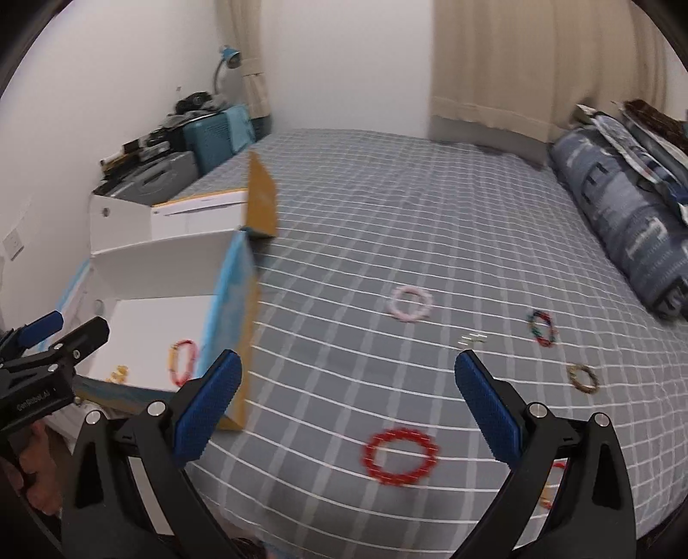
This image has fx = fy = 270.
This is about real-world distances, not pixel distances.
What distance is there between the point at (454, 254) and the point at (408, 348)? Approximately 0.257 metres
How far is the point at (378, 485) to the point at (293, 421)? Approximately 0.118 metres
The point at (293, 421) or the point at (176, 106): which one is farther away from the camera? The point at (176, 106)
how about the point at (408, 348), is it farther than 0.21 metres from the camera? Yes
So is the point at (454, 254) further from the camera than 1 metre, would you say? No
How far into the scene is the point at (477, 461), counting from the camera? Approximately 0.212 metres
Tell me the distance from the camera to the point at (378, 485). Approximately 0.203 metres
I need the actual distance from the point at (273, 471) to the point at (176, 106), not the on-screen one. Approximately 1.415 metres
